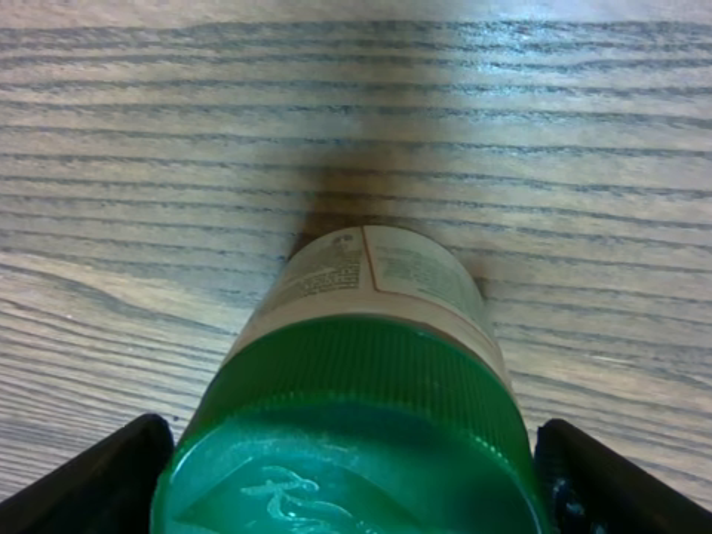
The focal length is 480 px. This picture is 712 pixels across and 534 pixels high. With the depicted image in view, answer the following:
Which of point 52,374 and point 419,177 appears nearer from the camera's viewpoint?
point 419,177

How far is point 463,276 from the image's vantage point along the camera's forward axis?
13.7cm

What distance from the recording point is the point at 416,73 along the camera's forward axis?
0.13 m

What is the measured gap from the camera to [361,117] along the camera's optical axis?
0.13 meters

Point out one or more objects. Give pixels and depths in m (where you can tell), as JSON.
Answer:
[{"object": "green ribbed lid", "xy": [356, 445], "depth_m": 0.068}, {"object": "small jar", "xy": [370, 281]}]

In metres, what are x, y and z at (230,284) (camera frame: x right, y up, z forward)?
(-0.041, -0.005, 0.156)

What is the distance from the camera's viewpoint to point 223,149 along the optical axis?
14.1 centimetres

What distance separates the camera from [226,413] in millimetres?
71

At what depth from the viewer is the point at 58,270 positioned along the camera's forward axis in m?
0.16

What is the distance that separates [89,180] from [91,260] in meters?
0.03

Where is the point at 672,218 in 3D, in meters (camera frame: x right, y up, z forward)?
(0.090, 0.014, 0.135)

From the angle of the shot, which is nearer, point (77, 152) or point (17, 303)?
point (77, 152)

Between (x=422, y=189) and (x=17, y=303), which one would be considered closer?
(x=422, y=189)

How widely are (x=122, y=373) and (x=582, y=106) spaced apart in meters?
0.17

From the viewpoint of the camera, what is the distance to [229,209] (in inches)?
5.80

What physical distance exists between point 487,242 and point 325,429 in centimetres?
9.2

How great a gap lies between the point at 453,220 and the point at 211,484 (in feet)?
0.32

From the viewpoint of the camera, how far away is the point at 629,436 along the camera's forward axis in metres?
0.16
